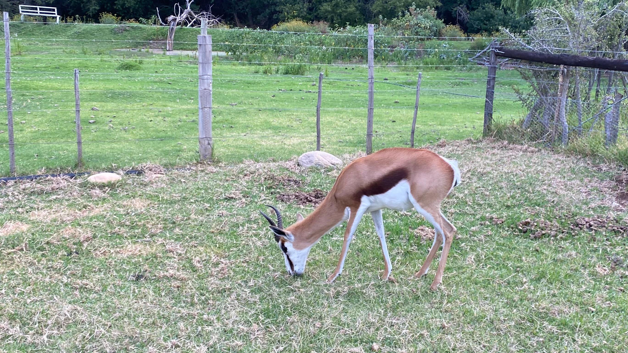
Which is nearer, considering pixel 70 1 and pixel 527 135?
pixel 527 135

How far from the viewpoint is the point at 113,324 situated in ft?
14.6

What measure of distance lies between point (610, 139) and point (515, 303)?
5.70m

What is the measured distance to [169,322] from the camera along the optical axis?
4.50 m

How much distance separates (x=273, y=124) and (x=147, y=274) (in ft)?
23.6

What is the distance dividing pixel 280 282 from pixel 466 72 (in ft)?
59.1

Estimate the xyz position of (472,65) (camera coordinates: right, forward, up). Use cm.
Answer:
(388, 1394, 273)

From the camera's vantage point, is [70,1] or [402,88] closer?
[402,88]

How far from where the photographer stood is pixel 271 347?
4112 millimetres

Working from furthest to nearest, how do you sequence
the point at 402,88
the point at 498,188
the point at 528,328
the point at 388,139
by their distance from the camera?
1. the point at 402,88
2. the point at 388,139
3. the point at 498,188
4. the point at 528,328

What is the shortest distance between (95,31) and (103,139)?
67.0ft

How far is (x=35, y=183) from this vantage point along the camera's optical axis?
778 centimetres

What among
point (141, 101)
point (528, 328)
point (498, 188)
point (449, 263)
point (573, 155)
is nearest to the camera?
point (528, 328)

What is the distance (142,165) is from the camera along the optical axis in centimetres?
865

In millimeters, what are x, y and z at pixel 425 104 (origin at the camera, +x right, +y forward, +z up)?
(2998, 15444, 1941)

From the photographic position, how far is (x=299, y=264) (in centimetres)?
520

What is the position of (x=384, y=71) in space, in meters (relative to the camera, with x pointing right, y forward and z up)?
(2.48, 20.12, 3.66)

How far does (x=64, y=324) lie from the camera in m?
4.45

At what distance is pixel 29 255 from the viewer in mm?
5667

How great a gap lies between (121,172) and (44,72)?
31.1 ft

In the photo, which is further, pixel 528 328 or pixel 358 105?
pixel 358 105

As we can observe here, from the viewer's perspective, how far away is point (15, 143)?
9306mm

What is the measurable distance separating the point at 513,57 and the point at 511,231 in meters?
4.88
